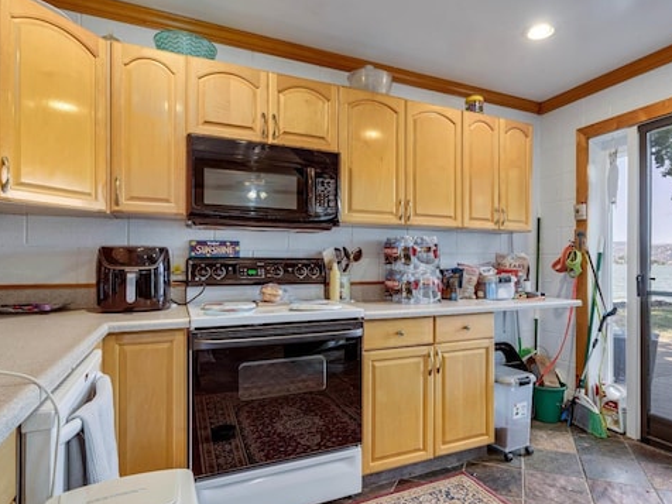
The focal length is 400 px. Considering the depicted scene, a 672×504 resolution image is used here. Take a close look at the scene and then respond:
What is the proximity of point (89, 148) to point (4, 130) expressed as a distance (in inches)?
11.7

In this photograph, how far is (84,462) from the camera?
3.66ft

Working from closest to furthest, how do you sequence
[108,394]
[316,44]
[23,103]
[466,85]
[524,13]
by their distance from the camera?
[108,394] → [23,103] → [524,13] → [316,44] → [466,85]

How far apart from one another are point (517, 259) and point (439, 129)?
3.63 feet

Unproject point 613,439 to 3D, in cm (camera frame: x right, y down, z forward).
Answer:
(182, 123, 245)

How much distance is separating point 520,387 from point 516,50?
207 centimetres

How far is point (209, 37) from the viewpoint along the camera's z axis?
7.68ft

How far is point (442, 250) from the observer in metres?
2.87

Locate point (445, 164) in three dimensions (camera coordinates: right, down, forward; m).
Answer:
(0.71, -0.56, 2.52)

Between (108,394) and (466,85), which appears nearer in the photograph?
(108,394)

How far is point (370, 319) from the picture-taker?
201 cm

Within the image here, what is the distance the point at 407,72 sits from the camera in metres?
2.73

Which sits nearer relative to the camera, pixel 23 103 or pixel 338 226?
pixel 23 103

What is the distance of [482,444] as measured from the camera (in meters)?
2.25

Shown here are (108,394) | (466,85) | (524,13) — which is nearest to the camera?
(108,394)

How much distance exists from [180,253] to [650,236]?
9.36 ft

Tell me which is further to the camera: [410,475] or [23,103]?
[410,475]

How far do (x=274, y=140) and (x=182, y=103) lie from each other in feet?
1.46

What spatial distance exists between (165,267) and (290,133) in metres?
0.91

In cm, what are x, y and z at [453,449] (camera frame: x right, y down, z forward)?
(66, 110, 218)

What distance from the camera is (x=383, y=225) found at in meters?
2.46

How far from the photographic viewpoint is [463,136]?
101 inches

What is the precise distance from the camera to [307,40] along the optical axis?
242 cm
